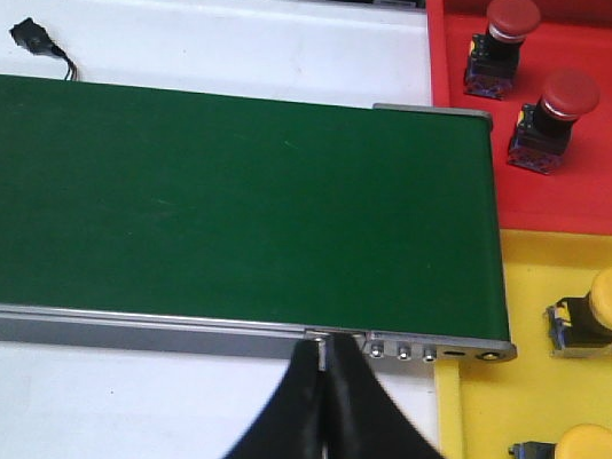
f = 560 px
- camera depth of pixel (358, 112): 36.3 cm.
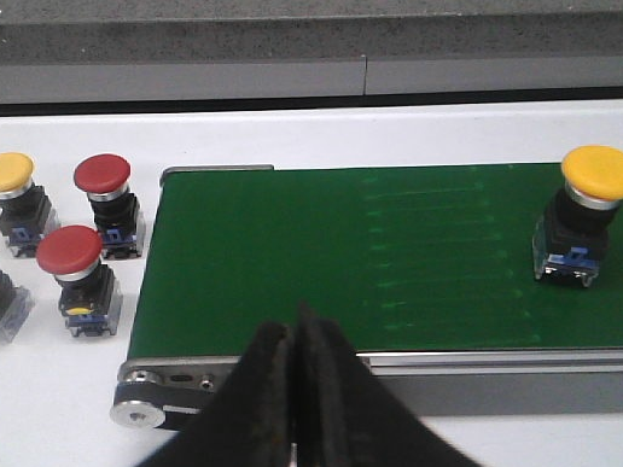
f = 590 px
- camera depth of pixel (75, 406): 36.7 cm.
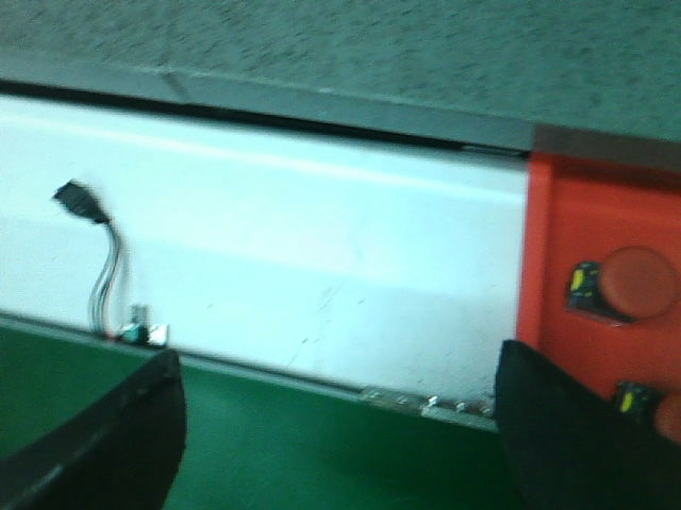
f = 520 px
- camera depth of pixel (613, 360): 32.6 cm.
